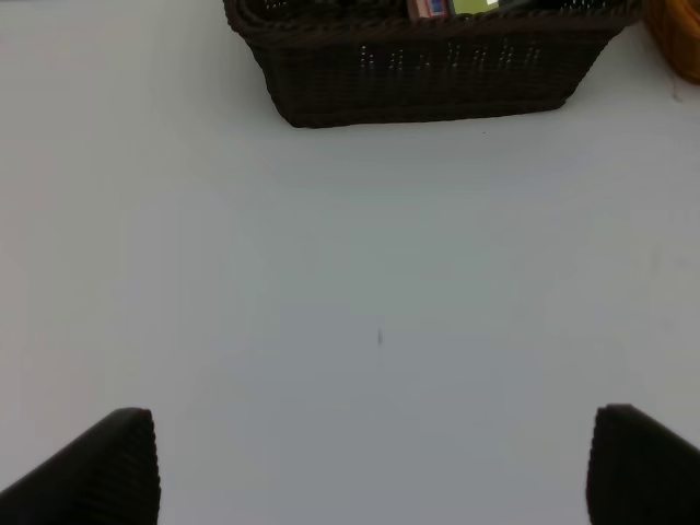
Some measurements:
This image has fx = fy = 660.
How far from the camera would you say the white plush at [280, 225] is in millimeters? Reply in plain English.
I can't find the white plush in this picture.

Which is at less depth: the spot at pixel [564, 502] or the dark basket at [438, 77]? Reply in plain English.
The spot at pixel [564, 502].

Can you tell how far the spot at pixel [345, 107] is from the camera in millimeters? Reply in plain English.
Roughly 507 mm.

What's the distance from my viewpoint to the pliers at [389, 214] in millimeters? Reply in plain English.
I can't see the pliers here.

